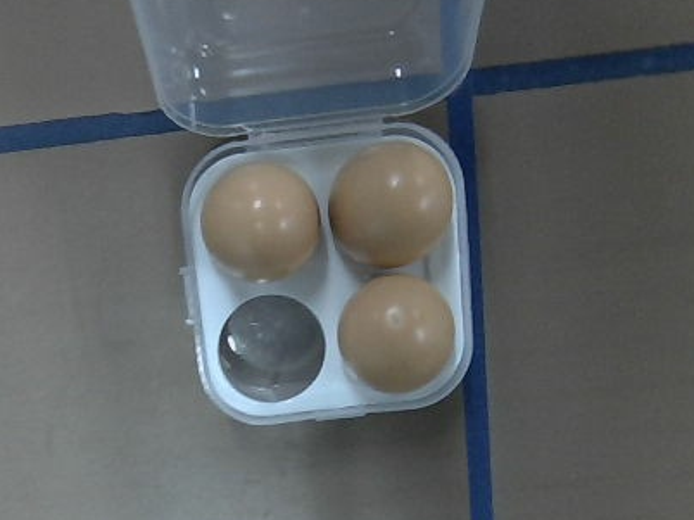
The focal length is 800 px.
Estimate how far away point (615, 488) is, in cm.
34.4
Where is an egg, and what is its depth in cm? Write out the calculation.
Position in the image: (391, 202)
Edges: (330, 220), (450, 189)
Apparent size = sqrt((450 - 330)^2 + (220 - 189)^2) = 124 px
True size ≈ 4.1 cm
Depth = focal length * true size / apparent size = 800 * 4.1 / 124 = 26.5 cm
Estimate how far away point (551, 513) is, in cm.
34.6
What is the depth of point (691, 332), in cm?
33.0
